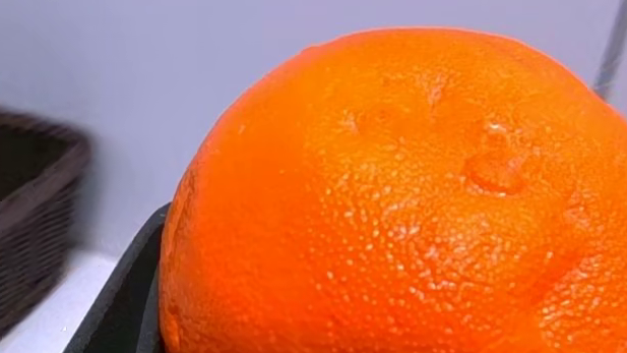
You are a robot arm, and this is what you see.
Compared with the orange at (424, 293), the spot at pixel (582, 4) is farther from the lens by two hundred forty-eight millimetres.
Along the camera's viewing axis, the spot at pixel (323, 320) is seventy millimetres out.
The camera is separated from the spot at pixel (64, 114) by four hundred seventy-one millimetres.
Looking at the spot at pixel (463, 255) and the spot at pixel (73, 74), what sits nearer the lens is the spot at pixel (463, 255).
